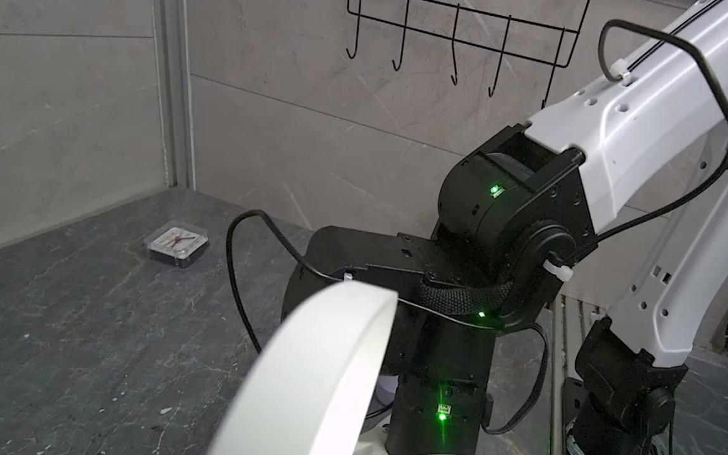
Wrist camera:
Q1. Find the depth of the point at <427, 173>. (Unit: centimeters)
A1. 71.5 cm.

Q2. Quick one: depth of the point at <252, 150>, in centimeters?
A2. 84.6 cm.

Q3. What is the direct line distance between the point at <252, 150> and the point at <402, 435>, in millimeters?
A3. 684 mm.

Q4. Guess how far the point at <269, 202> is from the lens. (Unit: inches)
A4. 34.3 in.

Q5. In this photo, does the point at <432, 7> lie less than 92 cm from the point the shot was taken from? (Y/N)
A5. Y.

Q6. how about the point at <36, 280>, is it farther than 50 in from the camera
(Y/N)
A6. N.

